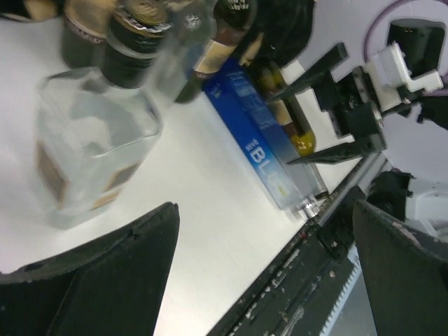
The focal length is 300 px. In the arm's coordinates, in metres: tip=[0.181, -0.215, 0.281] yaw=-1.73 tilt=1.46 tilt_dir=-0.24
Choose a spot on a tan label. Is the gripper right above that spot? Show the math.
Tan label: at (52, 176)
Spot straight below the gripper: (129, 290)
Error right in the image ≈ -0.101 m
Error up in the image ≈ 0.061 m
Image right, in the arm's axes = (cos(yaw), sin(yaw)) = (cos(-1.73), sin(-1.73)) = (-0.159, -0.987)
Image up, in the arm's axes = (-sin(yaw), cos(yaw)) = (0.987, -0.159)
Move = error right × image right + error up × image up = -0.101 × (-0.159, -0.987) + 0.061 × (0.987, -0.159) = (0.076, 0.090) m
New position = tip + move = (0.181, -0.215) + (0.076, 0.090) = (0.257, -0.125) m
Distance to move = √(0.076² + 0.090²) = 0.118 m
Lined up (within 0.02 m)? 0.118 ≥ 0.02, so no
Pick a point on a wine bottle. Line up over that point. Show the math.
Wine bottle: at (87, 13)
Spot straight below the gripper: (129, 290)
Error right in the image ≈ -0.131 m
Error up in the image ≈ 0.260 m
Image right, in the arm's axes = (cos(yaw), sin(yaw)) = (cos(-1.73), sin(-1.73)) = (-0.159, -0.987)
Image up, in the arm's axes = (-sin(yaw), cos(yaw)) = (0.987, -0.159)
Move = error right × image right + error up × image up = -0.131 × (-0.159, -0.987) + 0.260 × (0.987, -0.159) = (0.277, 0.088) m
New position = tip + move = (0.181, -0.215) + (0.277, 0.088) = (0.458, -0.127) m
Distance to move = √(0.277² + 0.088²) = 0.291 m
Already lined up (within 0.02 m)? 0.291 ≥ 0.02, so no
